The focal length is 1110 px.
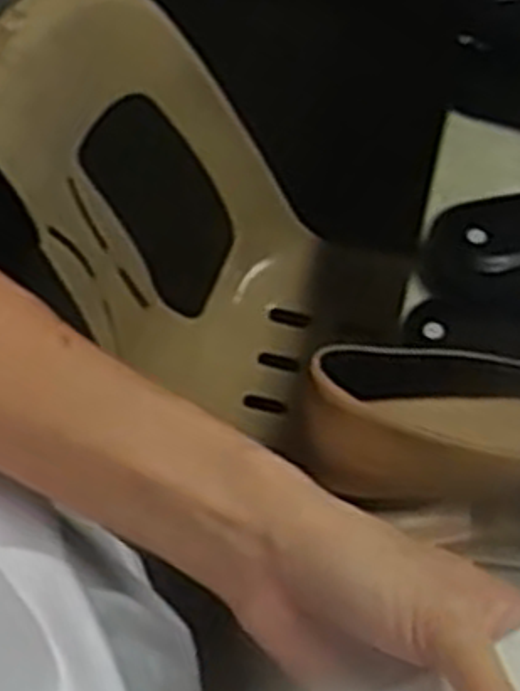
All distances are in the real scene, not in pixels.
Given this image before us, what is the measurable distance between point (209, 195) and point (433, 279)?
44.0cm

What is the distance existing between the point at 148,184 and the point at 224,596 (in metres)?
0.690

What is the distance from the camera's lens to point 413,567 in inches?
13.12

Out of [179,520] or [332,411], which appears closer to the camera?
[179,520]

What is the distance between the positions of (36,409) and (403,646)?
5.40 inches

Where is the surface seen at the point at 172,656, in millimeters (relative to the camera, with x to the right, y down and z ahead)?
(-39, 139, 501)

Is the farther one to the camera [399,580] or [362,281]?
[362,281]

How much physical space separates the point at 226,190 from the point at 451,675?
83.9 centimetres

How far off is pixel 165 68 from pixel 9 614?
74.8cm

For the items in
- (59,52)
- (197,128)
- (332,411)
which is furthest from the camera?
(197,128)

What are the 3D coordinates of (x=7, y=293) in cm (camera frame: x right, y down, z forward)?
(-8.3, -1.7, 37.9)

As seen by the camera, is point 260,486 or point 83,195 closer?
point 260,486

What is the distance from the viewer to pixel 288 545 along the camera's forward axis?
0.344m

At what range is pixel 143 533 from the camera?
1.192 feet

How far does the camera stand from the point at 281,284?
114.9 centimetres

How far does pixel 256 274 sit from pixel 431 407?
553mm

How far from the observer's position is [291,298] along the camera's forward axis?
3.778 feet

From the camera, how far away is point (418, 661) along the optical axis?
33.2cm

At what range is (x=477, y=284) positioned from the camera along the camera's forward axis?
698 millimetres

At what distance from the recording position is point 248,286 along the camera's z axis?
3.789 feet

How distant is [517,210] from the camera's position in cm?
71.9

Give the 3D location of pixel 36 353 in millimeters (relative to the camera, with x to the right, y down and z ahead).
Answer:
(-72, 3, 368)

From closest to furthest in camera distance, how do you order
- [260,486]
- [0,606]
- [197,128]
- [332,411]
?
[0,606]
[260,486]
[332,411]
[197,128]
